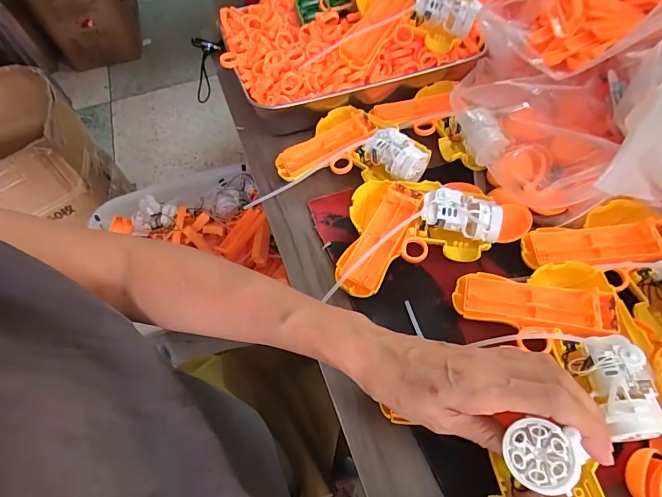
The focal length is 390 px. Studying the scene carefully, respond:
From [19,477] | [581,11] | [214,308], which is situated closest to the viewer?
[19,477]

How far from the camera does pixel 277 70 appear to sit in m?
0.45

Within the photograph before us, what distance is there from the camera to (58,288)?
0.23 meters

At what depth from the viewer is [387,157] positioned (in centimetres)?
41.2

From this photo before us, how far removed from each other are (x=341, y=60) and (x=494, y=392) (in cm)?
38.7

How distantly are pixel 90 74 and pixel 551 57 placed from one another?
1.82 meters

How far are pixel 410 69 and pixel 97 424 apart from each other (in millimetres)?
455

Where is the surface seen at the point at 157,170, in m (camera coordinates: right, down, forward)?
(-0.628, -0.284, 1.420)

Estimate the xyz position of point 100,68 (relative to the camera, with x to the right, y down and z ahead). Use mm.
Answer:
(-959, -749, 1635)

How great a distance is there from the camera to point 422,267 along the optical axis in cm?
36.6

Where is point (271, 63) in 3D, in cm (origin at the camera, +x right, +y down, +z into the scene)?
(-6.8, -21.2, 45.1)

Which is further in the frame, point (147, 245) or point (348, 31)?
point (348, 31)

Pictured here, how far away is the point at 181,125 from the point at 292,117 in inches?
47.84

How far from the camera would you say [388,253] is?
1.153 feet

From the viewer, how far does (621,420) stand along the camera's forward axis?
0.25 meters

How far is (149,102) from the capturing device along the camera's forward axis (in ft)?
5.30

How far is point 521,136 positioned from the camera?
0.42m

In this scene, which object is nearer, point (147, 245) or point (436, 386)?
point (436, 386)

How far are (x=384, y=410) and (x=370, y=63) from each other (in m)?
0.37

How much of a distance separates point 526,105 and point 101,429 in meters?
0.41

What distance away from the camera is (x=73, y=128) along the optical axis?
1018mm

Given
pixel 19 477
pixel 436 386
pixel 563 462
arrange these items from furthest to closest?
pixel 436 386 → pixel 563 462 → pixel 19 477

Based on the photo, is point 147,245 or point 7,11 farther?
point 7,11
